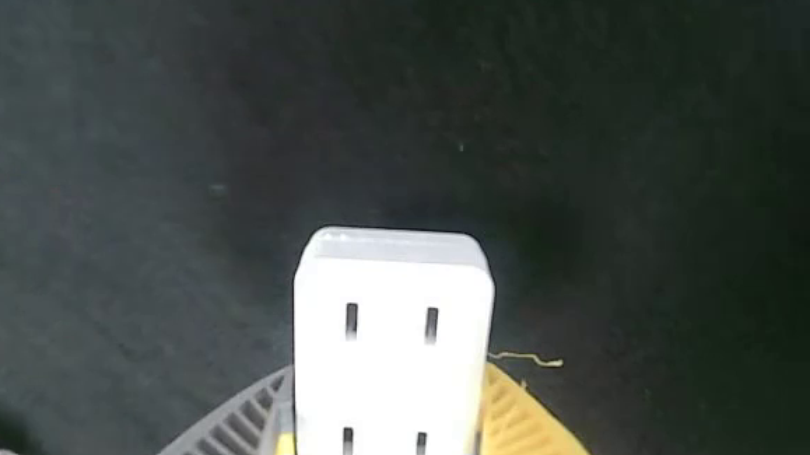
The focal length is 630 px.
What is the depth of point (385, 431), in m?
0.11
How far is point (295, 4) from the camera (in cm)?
11.6
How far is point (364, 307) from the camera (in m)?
0.10
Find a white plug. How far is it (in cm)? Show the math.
Location: (392, 304)
Edge pixels: (296, 378), (480, 388)
Apparent size = √((480 − 296)² + (388 − 378)²) = 184 px
Real size ≈ 3.2 cm
Distance from the camera = focal length × real size ÷ apparent size = 630 × 3.2 ÷ 184 = 11.0 cm
